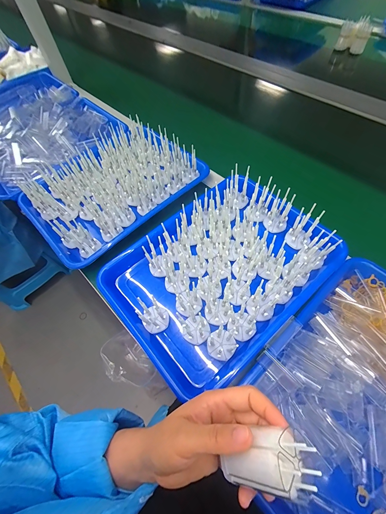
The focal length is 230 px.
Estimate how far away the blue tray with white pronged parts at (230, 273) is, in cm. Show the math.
Opposite edges: (143, 348), (323, 212)
True size: about 35.6 cm
Size in pixels = sqrt((323 - 143)^2 + (348 - 212)^2) = 226 px
Distance = focal length * true size / size in pixels = 230 * 35.6 / 226 = 36.2 cm
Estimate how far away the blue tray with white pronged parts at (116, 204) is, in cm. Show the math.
Opposite edges: (49, 245), (183, 145)
True size: about 33.5 cm
Size in pixels = sqrt((183 - 49)^2 + (245 - 145)^2) = 167 px
Distance = focal length * true size / size in pixels = 230 * 33.5 / 167 = 46.1 cm
